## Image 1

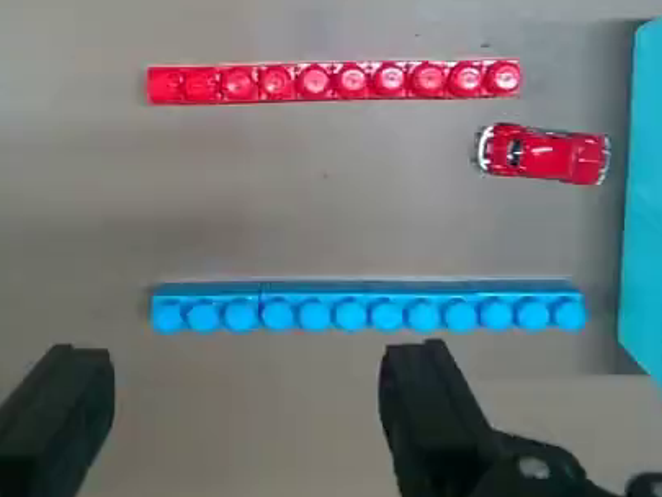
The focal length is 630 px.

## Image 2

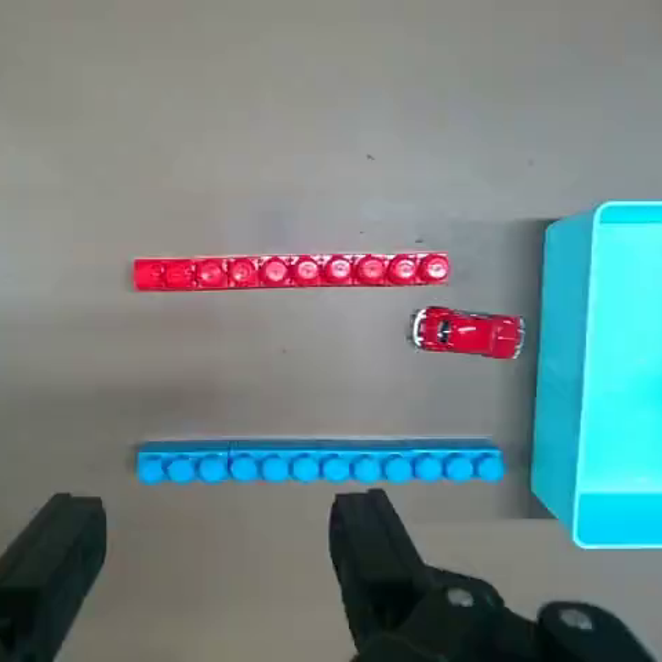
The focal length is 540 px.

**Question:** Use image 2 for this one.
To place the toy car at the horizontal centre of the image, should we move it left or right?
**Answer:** left

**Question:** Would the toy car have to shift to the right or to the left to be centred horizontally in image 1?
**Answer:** left

